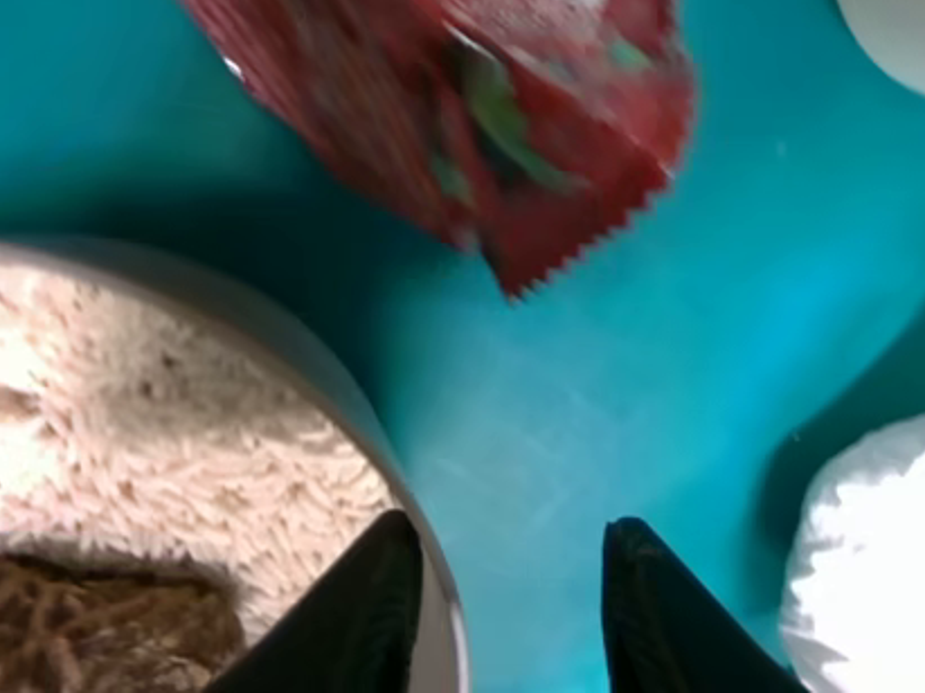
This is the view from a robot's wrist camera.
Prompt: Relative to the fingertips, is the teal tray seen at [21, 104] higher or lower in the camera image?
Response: higher

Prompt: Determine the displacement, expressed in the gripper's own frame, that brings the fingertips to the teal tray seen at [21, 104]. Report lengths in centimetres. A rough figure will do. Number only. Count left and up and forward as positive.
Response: [7, 5, 4]

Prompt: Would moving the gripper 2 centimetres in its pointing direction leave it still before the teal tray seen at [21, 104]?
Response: yes

